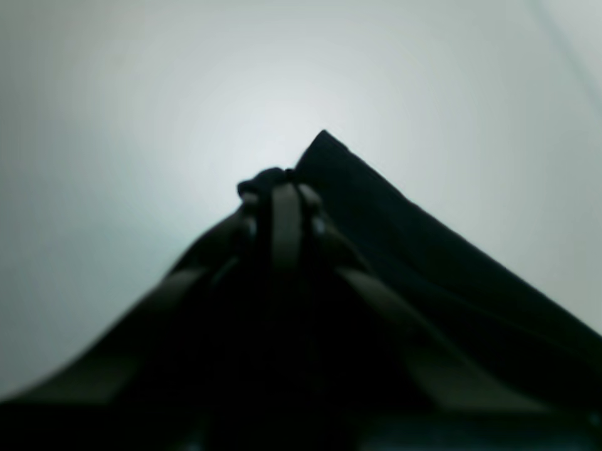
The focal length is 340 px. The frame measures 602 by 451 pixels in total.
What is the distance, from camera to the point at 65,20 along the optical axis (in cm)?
17.1

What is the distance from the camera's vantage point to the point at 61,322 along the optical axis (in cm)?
13.9

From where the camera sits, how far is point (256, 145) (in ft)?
0.616

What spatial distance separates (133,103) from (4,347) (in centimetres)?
12.8

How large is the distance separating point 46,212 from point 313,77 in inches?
6.42

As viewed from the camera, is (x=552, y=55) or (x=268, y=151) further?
(x=552, y=55)

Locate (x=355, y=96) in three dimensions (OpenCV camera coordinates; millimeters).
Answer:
(33, -80, 216)

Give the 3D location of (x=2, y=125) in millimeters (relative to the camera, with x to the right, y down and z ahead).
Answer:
(-142, -48, 150)

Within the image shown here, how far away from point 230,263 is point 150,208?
0.315 feet

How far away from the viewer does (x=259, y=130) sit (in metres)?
0.191

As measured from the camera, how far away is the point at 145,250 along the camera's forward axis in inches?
6.16

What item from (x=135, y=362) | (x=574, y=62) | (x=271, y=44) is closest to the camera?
(x=135, y=362)

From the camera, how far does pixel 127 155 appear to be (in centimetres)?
16.5

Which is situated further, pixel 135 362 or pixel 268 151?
pixel 268 151

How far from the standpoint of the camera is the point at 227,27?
20.0 cm

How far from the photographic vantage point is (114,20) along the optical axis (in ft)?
0.588

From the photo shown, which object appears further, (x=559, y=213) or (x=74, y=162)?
(x=559, y=213)

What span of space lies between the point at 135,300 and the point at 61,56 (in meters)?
0.133

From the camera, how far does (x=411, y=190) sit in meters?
0.210

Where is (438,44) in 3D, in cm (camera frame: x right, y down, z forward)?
(9.5, -12.7, 24.7)

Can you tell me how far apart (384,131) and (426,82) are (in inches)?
2.07

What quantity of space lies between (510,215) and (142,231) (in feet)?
0.725

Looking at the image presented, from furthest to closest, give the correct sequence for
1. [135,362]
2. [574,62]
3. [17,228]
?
1. [574,62]
2. [17,228]
3. [135,362]
